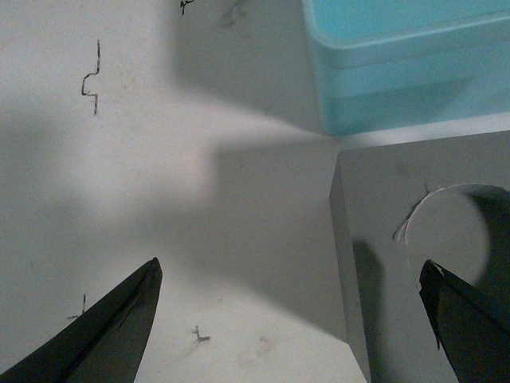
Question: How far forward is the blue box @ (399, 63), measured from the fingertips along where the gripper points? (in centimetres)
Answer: 6.6

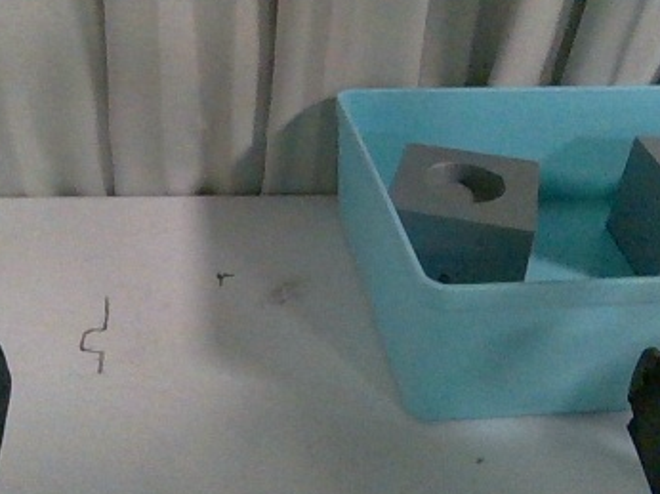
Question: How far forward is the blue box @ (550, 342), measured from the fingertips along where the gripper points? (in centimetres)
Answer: 22.3

